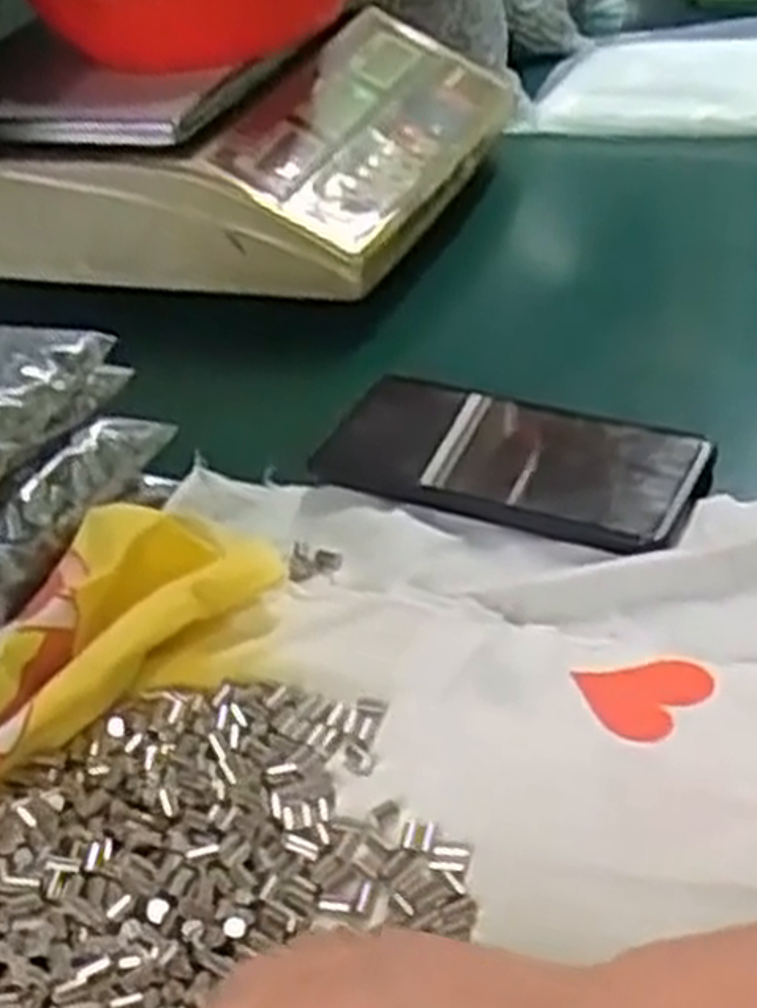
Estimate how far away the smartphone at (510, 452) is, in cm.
54.3
